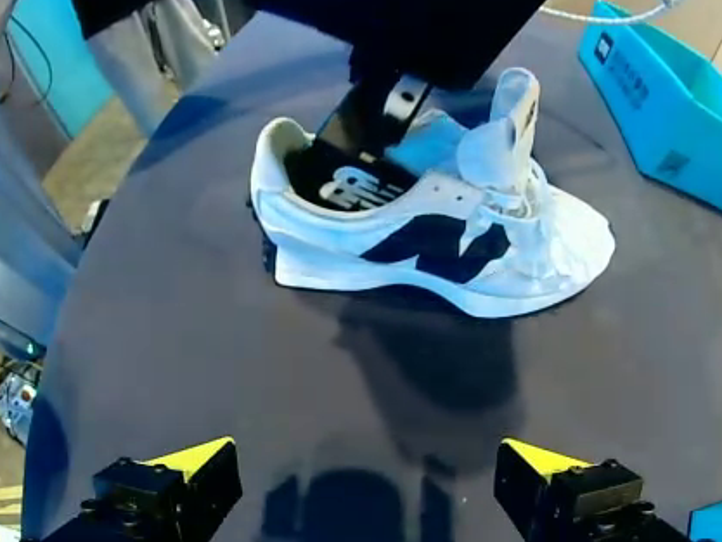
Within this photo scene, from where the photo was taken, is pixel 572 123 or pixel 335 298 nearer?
pixel 335 298

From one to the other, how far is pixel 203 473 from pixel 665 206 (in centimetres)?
52.8

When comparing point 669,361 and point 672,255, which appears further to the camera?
point 672,255

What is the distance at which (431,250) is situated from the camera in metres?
0.235

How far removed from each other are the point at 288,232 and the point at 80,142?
2378mm

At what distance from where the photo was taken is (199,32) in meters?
1.080

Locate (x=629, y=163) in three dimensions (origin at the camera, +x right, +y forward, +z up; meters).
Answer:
(0.356, 0.378, 0.157)

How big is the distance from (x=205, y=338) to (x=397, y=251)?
0.165 meters

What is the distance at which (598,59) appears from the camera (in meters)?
0.457

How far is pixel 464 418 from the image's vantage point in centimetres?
23.6

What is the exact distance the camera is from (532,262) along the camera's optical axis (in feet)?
0.775

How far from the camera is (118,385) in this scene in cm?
24.8

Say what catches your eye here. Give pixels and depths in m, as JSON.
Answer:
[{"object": "tongue", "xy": [509, 122], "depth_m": 0.163}]

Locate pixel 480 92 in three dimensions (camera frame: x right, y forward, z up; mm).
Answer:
(156, 429, 243)

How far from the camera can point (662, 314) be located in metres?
0.272

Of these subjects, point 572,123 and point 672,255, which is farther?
point 572,123

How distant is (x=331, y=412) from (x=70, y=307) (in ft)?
0.950

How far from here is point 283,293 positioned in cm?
28.7
